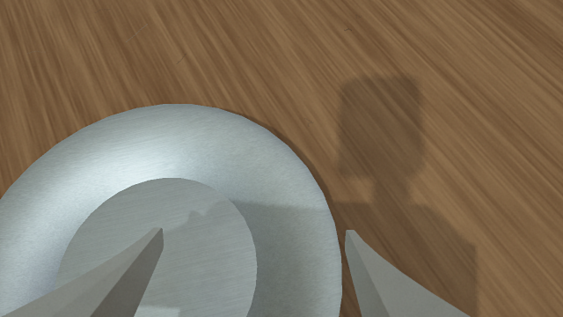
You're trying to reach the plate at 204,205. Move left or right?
left
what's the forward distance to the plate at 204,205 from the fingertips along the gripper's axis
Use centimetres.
about 2.8 centimeters
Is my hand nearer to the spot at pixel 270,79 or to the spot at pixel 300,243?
the spot at pixel 300,243
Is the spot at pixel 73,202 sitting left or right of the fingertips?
left
